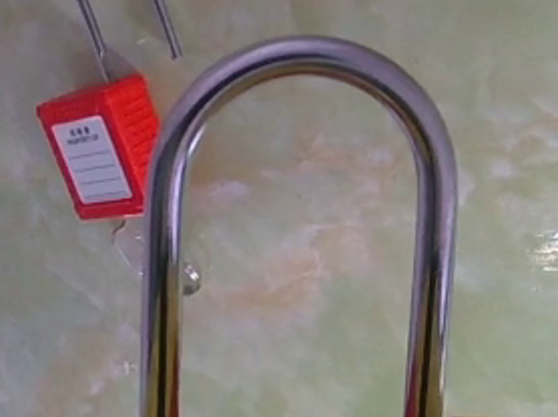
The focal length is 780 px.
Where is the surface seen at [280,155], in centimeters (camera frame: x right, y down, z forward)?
(0.0, -1.7, 25.2)

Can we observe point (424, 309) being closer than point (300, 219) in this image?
Yes

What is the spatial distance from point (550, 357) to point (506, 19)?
10.2 cm

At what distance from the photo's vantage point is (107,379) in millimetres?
366

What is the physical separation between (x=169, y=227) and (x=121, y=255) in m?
0.250

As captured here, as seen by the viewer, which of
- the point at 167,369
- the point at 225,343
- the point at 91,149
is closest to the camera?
the point at 167,369

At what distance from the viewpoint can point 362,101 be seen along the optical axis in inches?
8.95

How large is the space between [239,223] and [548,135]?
4.46 inches

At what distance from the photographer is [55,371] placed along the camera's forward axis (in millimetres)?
388

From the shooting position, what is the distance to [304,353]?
0.288 meters

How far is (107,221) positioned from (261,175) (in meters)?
0.084

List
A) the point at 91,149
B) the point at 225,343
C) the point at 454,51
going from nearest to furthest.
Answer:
1. the point at 454,51
2. the point at 91,149
3. the point at 225,343

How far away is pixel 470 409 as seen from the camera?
0.258m

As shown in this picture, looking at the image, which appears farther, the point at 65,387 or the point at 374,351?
the point at 65,387

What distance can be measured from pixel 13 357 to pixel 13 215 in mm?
95

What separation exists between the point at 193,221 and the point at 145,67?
0.194 feet

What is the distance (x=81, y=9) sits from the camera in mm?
267

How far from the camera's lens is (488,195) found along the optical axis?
0.720 feet

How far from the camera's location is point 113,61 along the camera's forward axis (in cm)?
27.2

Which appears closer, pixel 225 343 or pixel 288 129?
pixel 288 129

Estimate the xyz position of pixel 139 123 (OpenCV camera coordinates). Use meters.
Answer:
(-0.047, -0.029, 0.263)

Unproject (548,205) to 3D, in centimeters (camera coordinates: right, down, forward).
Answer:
(7.3, -0.1, 21.2)

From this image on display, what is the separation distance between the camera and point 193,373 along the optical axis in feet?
1.079
